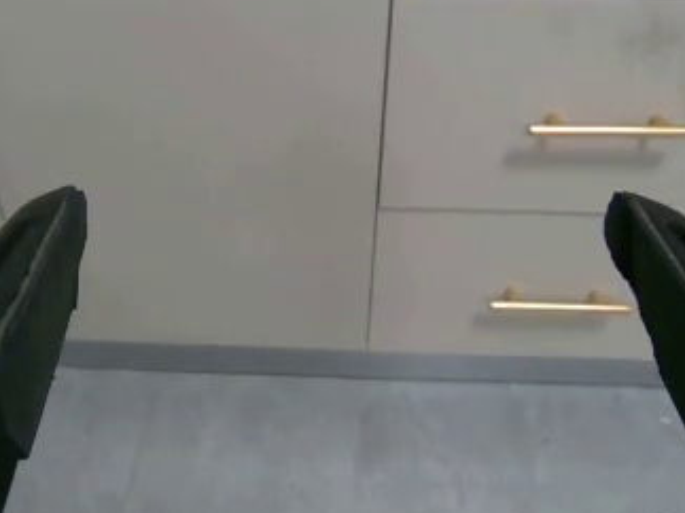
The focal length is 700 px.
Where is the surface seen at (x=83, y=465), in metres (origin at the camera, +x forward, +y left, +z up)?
(0.805, 0.303, -0.244)

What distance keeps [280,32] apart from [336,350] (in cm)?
38.1

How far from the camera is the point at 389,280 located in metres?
0.733

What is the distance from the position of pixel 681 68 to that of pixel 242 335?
0.510 meters

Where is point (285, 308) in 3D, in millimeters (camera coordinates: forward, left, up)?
(763, 63, -57)

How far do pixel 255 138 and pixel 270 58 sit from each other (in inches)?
3.16

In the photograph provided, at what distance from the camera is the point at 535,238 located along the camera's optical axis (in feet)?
2.286

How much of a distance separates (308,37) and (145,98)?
0.158 metres

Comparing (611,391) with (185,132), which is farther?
(611,391)

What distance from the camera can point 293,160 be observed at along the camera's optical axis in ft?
2.105

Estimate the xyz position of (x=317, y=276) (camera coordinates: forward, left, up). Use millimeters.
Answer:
(731, 27, -21)

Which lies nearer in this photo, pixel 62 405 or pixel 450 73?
pixel 450 73

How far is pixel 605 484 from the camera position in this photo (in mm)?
792

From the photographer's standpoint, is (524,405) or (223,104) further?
(524,405)

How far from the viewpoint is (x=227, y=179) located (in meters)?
0.657

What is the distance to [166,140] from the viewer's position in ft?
2.078

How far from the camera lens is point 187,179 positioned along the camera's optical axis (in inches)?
25.93

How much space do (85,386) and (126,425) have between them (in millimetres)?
85

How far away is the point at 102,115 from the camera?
618 mm

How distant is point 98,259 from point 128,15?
0.924ft

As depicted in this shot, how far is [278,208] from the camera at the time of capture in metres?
0.676
